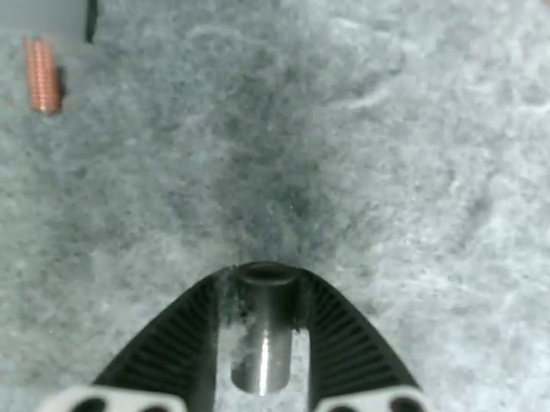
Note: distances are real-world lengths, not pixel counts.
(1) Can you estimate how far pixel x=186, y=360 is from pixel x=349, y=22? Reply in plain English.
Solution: The real-world distance between pixel x=349, y=22 and pixel x=186, y=360 is approximately 11.0 centimetres.
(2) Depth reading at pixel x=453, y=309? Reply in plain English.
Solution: The distance from the camera to pixel x=453, y=309 comes out to 13.5 centimetres.
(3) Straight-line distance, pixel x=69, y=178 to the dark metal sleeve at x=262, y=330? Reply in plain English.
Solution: The estimated distance from the dark metal sleeve at x=262, y=330 to pixel x=69, y=178 is 8.4 centimetres.
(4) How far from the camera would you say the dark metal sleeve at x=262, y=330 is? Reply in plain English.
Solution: The image puts the dark metal sleeve at x=262, y=330 at a depth of 11.0 centimetres.
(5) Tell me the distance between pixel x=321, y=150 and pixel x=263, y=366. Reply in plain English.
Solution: The distance of pixel x=321, y=150 from pixel x=263, y=366 is about 7.0 centimetres.
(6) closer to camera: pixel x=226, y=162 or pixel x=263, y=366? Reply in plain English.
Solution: Out of pixel x=226, y=162 and pixel x=263, y=366, closest to the camera is pixel x=263, y=366.
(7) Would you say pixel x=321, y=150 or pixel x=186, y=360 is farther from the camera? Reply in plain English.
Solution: When pixel x=321, y=150 and pixel x=186, y=360 are compared by camera distance, the farther is pixel x=321, y=150.
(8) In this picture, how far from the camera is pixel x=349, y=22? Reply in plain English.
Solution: The image puts pixel x=349, y=22 at a depth of 12.6 centimetres.
